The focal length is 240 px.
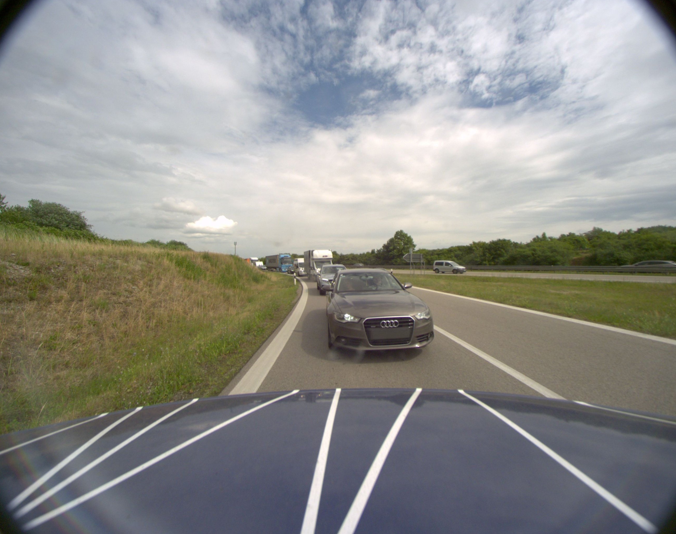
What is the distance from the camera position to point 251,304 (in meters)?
12.2

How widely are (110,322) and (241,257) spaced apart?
1172 inches

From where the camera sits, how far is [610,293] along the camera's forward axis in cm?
1452

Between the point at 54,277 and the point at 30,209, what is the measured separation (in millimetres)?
66732

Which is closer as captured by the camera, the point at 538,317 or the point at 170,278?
the point at 538,317

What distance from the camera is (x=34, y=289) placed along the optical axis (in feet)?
18.8

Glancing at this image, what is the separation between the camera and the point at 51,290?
6012mm

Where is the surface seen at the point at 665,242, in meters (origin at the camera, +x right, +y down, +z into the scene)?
(48.53, -3.60, 35.10)

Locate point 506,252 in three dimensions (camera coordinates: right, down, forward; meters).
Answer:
(36.44, -3.19, 51.40)

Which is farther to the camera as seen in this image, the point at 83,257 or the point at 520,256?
the point at 520,256

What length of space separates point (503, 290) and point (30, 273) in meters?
21.2

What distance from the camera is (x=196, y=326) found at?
7.99 meters

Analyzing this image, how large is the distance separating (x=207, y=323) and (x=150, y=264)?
530 centimetres

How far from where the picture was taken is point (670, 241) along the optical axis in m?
35.8

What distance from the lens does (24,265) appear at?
6.30 metres

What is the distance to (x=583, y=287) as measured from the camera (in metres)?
16.8

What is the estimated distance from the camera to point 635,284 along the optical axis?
15988 mm

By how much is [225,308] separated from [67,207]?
69322mm

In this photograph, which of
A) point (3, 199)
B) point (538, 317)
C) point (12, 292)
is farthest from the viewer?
point (3, 199)

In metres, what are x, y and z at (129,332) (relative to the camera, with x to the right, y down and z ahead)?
(-5.47, 1.71, 6.24)

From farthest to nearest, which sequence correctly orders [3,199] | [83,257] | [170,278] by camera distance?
[3,199] → [170,278] → [83,257]

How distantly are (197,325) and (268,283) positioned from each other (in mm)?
12549

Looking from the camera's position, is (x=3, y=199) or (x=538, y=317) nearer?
(x=538, y=317)
